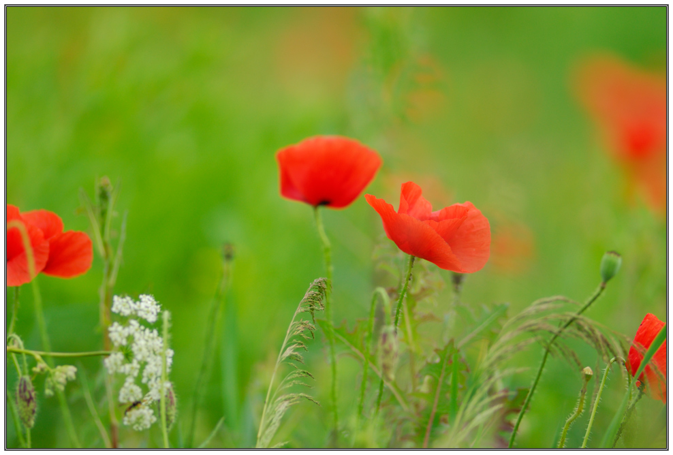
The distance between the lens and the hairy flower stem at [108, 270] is 49.9 cm.
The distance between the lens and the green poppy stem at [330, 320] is 49.7 cm.
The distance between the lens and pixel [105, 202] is 48.5 cm.
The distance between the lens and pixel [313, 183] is 49.8 cm.
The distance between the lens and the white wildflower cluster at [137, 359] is 45.0 cm.
